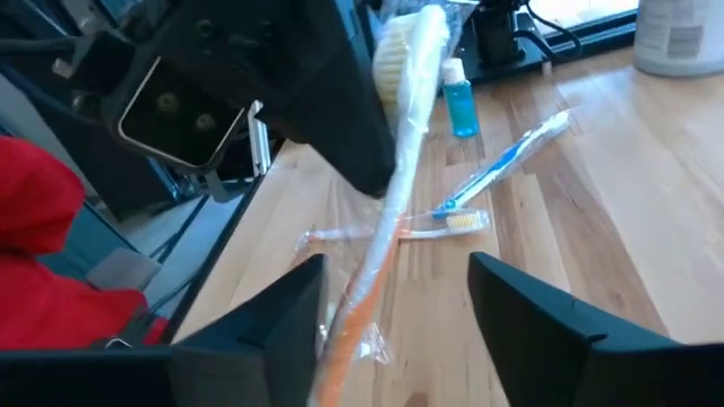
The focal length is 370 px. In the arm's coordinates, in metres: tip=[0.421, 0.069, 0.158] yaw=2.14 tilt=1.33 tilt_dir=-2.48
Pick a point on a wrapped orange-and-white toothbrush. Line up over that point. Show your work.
Wrapped orange-and-white toothbrush: at (385, 215)
Going straight down, the gripper lands at: (404, 264)
Gap right in the image ≈ 0.001 m
Gap up in the image ≈ -0.003 m
Image right, in the arm's axes = (cos(yaw), sin(yaw)) = (cos(2.14), sin(2.14)) = (-0.539, 0.842)
Image up, in the arm's axes = (-sin(yaw), cos(yaw)) = (-0.842, -0.539)
Move = gap right × image right + gap up × image up = 0.001 × (-0.539, 0.842) + (-0.003) × (-0.842, -0.539) = (0.002, 0.002) m
Target = tip + move = (0.421, 0.069) + (0.002, 0.002) = (0.423, 0.071) m
Length of the move = √(0.002² + 0.002²) = 0.003 m
Lined up before the move (within 0.02 m)? 0.003 < 0.02, so yes
